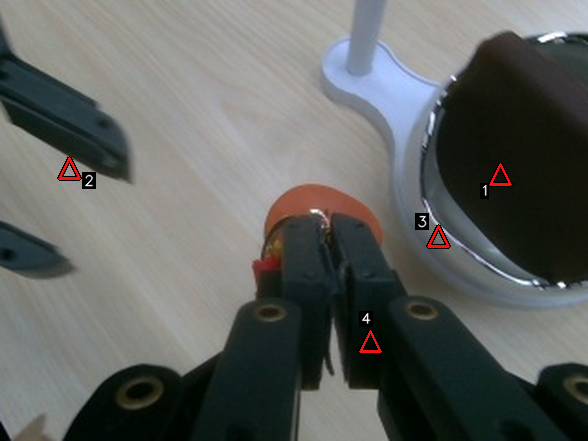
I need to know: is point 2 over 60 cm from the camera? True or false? false
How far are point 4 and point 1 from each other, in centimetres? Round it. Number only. 16
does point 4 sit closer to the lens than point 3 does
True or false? true
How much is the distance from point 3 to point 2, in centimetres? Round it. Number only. 27
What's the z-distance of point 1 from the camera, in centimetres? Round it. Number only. 20
